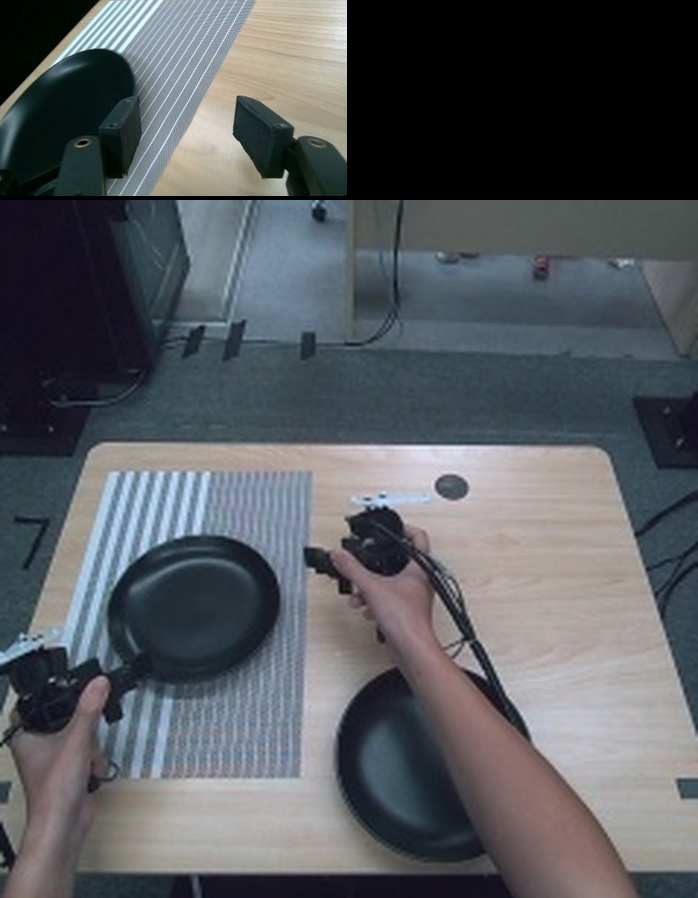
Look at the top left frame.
Give the 3D distance separating the plate located at [65, 106] and pixel [330, 109].
1: 14.6 centimetres 2: 28.4 centimetres 3: 55.4 centimetres
-> 2: 28.4 centimetres
Range to the plate located at [65, 106]?
1: 14.0 centimetres 2: 41.2 centimetres 3: 24.0 centimetres 4: 70.7 centimetres
-> 3: 24.0 centimetres
Estimate how far from the lens pixel [247, 149] is.
1: 8.9 centimetres 2: 15.9 centimetres
-> 1: 8.9 centimetres
does pixel [89, 95] sit further than 50 centimetres away from the lens
1: No 2: Yes
-> 1: No
What's the camera's distance to pixel [211, 18]?
1: 48.6 centimetres 2: 23.2 centimetres
-> 2: 23.2 centimetres
How far is pixel [88, 68] from me, looking through this camera?
1: 17.9 centimetres 2: 12.4 centimetres 3: 25.7 centimetres
-> 3: 25.7 centimetres
Which is further into the scene, pixel [273, 145] or pixel [330, 109]?
1: pixel [273, 145] 2: pixel [330, 109]
-> 2: pixel [330, 109]
Depth of pixel [173, 56] from the viewer?
1: 22.2 centimetres 2: 36.9 centimetres 3: 61.5 centimetres 4: 102.4 centimetres
-> 1: 22.2 centimetres
